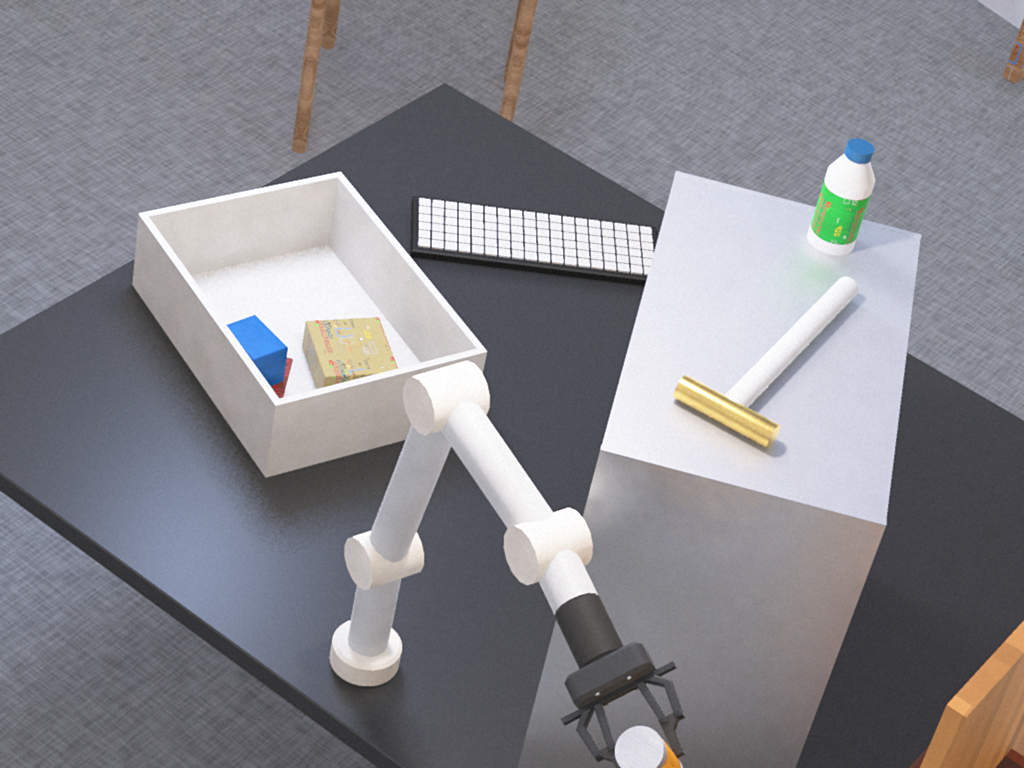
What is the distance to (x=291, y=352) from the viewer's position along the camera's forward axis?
3.163 metres

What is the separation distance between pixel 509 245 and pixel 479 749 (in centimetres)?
92.3

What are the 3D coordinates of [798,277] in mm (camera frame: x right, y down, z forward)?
(314, -117, 2639)

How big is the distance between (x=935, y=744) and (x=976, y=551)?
995mm

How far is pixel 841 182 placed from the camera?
2.625 meters

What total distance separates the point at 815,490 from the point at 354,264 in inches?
42.84

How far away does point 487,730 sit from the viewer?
8.946 ft

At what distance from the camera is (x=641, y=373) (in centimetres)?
246.6

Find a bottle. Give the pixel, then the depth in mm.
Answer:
(843,200), 2634 mm

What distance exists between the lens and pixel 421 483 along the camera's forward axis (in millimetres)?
2525

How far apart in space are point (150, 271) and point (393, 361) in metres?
0.344

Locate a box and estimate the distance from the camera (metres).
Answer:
(346,350), 3.114 metres

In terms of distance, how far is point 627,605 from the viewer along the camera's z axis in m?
2.488

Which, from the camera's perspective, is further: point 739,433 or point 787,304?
point 787,304

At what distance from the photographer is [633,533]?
242.5cm

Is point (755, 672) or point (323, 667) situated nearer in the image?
point (755, 672)

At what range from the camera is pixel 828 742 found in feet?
9.192

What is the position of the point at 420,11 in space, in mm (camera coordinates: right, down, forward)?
(-194, -789, 5091)

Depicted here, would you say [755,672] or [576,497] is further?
[576,497]
